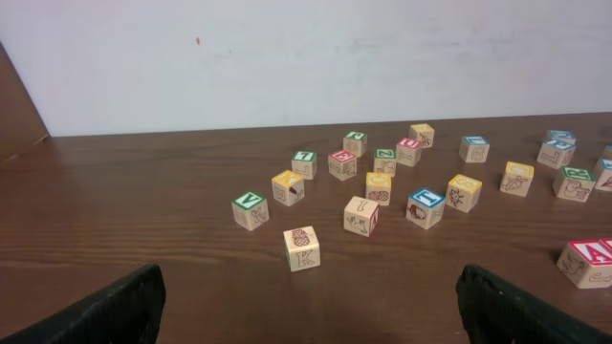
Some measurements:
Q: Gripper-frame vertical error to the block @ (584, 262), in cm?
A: 11.4 cm down.
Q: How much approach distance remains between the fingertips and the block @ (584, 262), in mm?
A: Approximately 134 mm.
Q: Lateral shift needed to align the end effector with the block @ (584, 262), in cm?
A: 23.9 cm right.
